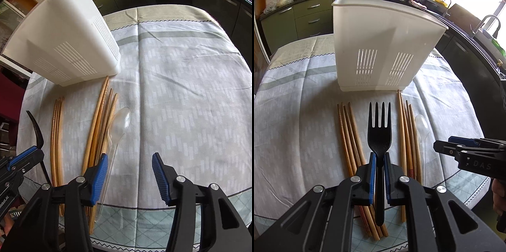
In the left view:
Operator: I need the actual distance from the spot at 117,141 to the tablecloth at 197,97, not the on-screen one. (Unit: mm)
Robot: 124 mm
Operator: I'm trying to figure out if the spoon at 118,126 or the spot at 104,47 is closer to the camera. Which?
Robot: The spot at 104,47
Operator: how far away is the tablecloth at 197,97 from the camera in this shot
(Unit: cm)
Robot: 13.6 cm
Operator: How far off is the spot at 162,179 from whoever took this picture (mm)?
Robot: 78 mm
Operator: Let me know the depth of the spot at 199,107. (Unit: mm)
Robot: 133 mm
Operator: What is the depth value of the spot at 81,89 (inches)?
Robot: 7.8 in
